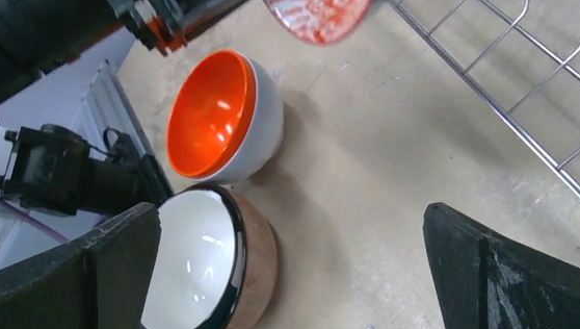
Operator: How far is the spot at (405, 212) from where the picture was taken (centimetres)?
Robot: 31.0 cm
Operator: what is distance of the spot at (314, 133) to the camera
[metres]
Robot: 0.388 m
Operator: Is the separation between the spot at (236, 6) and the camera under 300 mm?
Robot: Yes
